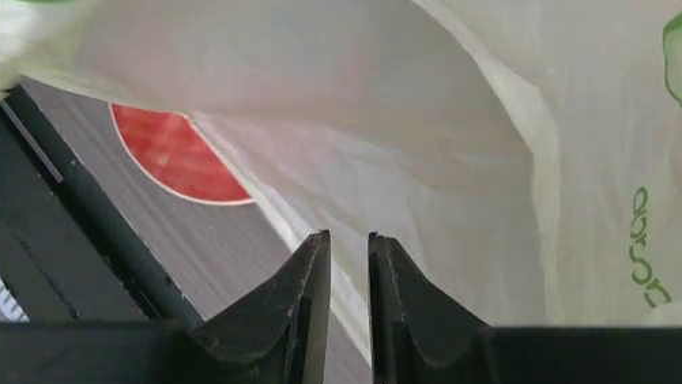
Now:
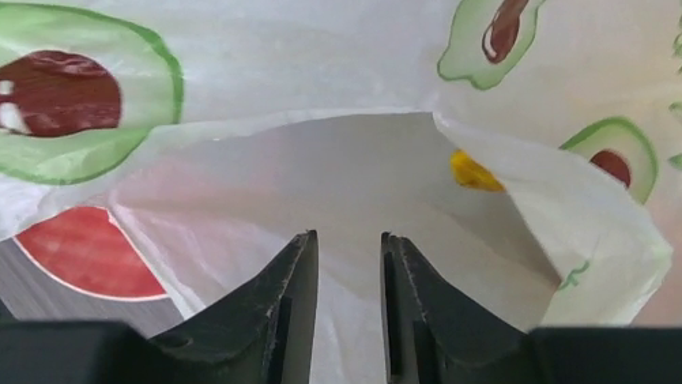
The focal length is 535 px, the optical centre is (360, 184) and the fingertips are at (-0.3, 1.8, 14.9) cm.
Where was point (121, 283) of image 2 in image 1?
[220, 189]
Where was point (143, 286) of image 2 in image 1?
[236, 190]
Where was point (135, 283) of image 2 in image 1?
[233, 188]
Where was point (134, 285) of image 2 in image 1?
[231, 189]
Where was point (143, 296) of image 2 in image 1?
[237, 199]
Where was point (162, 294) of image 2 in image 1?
[249, 199]
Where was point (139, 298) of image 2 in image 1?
[234, 202]
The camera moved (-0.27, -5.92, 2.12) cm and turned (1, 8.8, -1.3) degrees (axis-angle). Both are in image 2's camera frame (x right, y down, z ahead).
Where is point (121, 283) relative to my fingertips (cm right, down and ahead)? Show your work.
Match in image 1: (220, 189)
Lens distortion: small
Without the rotation = (220, 189) rotated by (-1, -8.8, 1.3) degrees = (128, 195)
Disparity in y = 195 − 283 = -88 px
Pixels from centre = 195 − 184 = 11 px
Depth = (focal length × move down − pixels from centre × move ahead) / disparity = (535 × (-5.92) − 11 × 2.12) / (-88) = (-3167.2 − 23.32) / (-88) = -3190.52 / (-88) = 36.3 cm
Right of the camera ≈ -16.3 cm
Down from the camera ≈ 6.8 cm
Offset = (right, down, depth) − fingertips = (-16.3, 6.8, 36.3) − (-0.3, 1.8, 14.9) = (-16.0, 5.0, 21.4) cm
Between the fingers? no
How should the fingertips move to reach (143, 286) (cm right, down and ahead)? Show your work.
Match in image 1: (236, 190)
Lens distortion: small
Without the rotation = (236, 190) rotated by (-1, -8.8, 1.3) degrees = (145, 196)
Disparity in y = 196 − 286 = -90 px
Pixels from centre = 196 − 184 = 12 px
Depth = (focal length × move down − pixels from centre × move ahead) / disparity = (535 × (-5.92) − 12 × 2.12) / (-90) = (-3167.2 − 25.44) / (-90) = -3192.64 / (-90) = 35.5 cm
Right of the camera = (x − centre x) × depth / focal length = (143 − 360) × 35.5 / 535 = -14.4 cm
Down from the camera = (y − centre y) × depth / focal length = (286 − 184) × 35.5 / 535 = 6.8 cm
Offset = (right, down, depth) − fingertips = (-14.4, 6.8, 35.5) − (-0.3, 1.8, 14.9) = (-14.1, 5.0, 20.6) cm
Between the fingers? no
